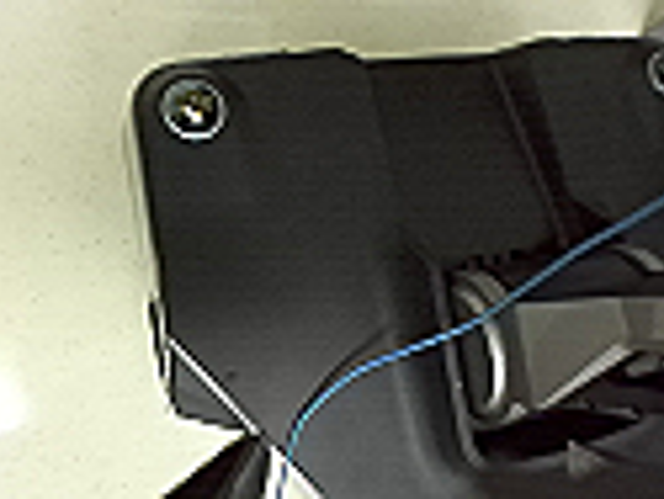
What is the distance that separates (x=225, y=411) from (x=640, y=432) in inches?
15.29

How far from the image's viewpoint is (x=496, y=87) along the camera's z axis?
0.561m

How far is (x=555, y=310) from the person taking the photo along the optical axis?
12.43 inches

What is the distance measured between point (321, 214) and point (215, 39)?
0.444 m

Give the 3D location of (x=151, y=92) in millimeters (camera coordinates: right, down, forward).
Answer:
(-161, -140, 433)

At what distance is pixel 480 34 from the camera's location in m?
0.848

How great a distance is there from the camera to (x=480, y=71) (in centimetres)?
56.5

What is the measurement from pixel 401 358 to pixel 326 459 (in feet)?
0.337

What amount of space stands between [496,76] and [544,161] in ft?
0.395

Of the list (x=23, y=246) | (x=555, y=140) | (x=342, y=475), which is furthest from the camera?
(x=23, y=246)

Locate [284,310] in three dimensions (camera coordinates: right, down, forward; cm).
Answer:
(-4.2, 5.3, 42.1)

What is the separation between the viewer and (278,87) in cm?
46.2

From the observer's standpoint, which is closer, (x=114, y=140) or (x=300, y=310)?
(x=300, y=310)

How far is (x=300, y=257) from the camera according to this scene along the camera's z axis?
0.433 metres

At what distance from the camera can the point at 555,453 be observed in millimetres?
418

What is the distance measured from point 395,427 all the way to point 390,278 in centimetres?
12.7

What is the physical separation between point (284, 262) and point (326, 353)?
0.087m

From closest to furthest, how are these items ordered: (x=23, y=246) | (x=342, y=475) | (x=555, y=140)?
1. (x=342, y=475)
2. (x=555, y=140)
3. (x=23, y=246)

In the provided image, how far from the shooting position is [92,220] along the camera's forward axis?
2.245 feet

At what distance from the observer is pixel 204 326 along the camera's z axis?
1.352ft

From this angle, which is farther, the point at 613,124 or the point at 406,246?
the point at 613,124

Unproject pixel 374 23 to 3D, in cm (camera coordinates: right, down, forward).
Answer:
(7.0, -37.4, 80.0)

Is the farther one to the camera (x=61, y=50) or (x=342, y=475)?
(x=61, y=50)
